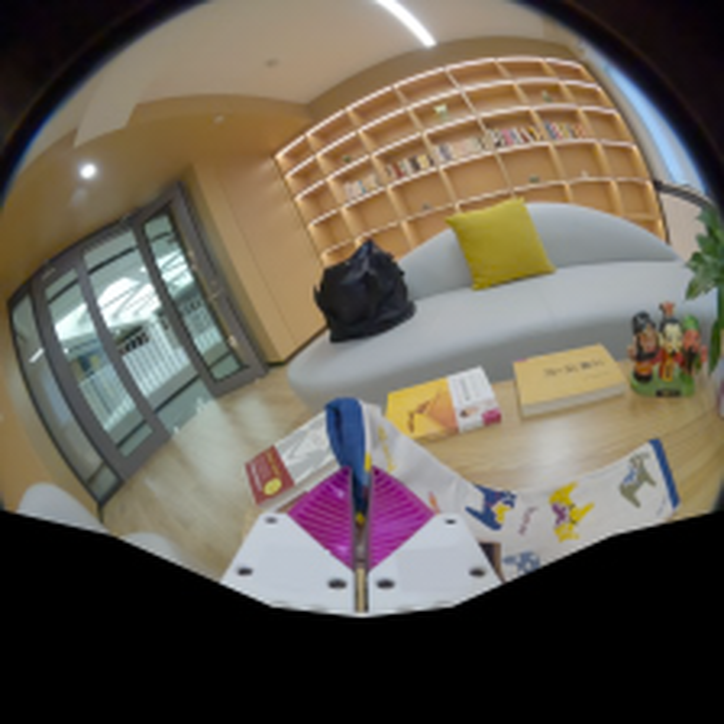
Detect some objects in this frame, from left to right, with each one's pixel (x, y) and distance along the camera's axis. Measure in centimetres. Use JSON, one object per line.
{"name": "glass door", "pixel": [147, 344], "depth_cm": 228.0}
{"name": "glass door", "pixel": [185, 276], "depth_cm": 234.3}
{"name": "red and white book", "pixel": [302, 460], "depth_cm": 46.6}
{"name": "black bag", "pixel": [360, 295], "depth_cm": 104.2}
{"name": "grey sofa", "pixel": [434, 318], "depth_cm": 105.4}
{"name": "yellow book", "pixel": [457, 402], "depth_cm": 47.4}
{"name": "yellow pillow", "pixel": [499, 244], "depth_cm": 105.3}
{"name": "yellow book", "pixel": [586, 373], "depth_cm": 36.3}

